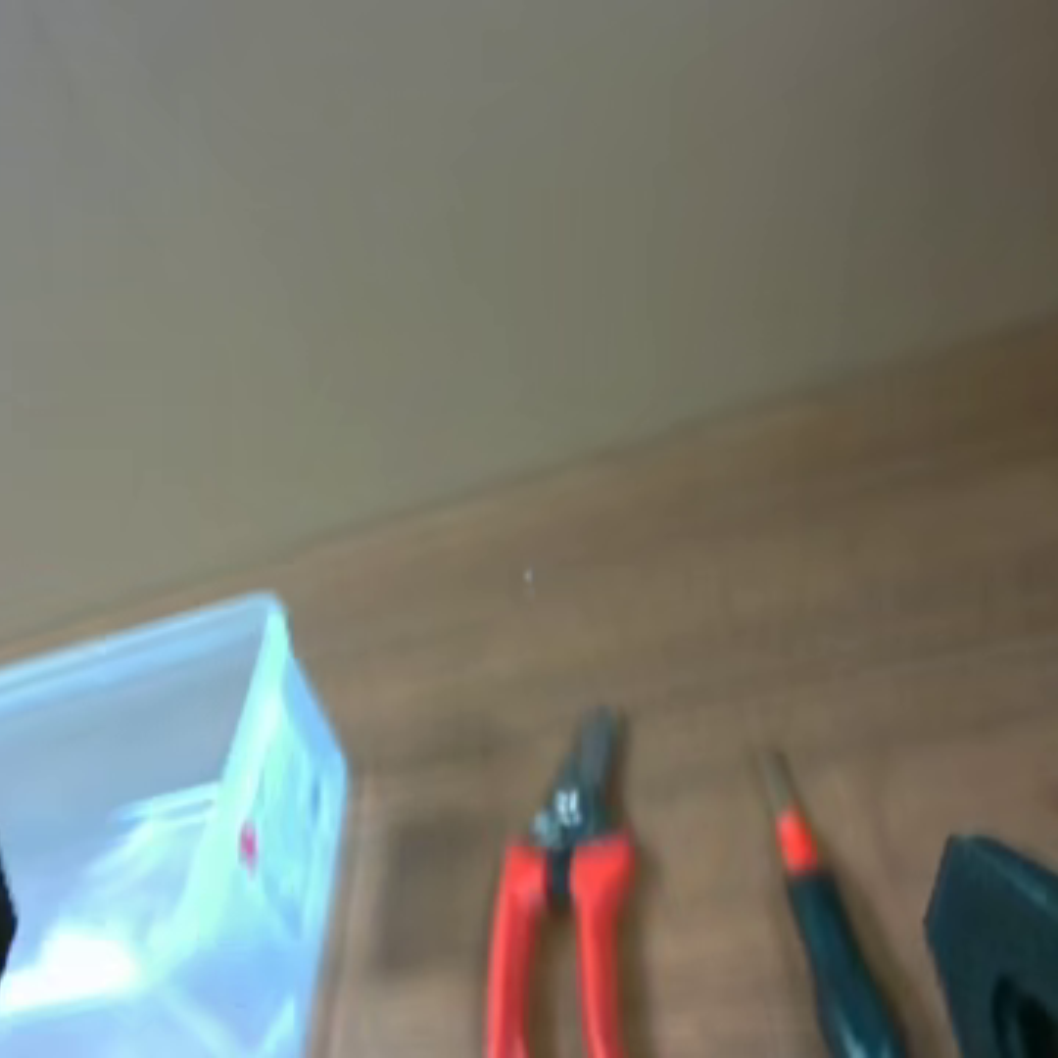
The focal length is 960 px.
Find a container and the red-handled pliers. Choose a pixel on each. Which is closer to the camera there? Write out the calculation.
Container: pixel (139, 753), depth ≈ 46.4 cm
Red-handled pliers: pixel (571, 865), depth ≈ 36.2 cm
Compare the depths: 36.2 < 46.4
Closer to the camera: red-handled pliers
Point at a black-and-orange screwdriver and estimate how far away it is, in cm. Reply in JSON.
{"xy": [850, 1003], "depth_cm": 27.9}
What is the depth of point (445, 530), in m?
0.625
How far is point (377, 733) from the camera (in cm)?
48.5
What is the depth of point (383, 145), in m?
0.523
